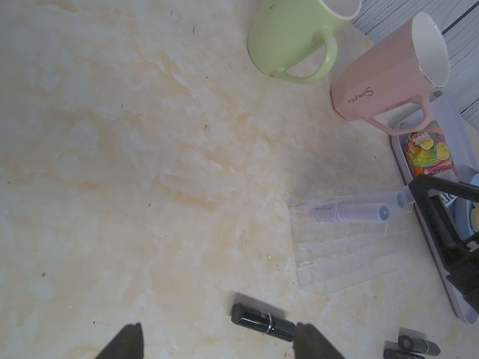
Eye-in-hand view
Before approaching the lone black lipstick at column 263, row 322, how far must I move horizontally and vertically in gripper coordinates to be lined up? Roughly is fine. It's 5 cm to the right and 12 cm down.
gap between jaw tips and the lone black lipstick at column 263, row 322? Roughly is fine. That's about 16 cm.
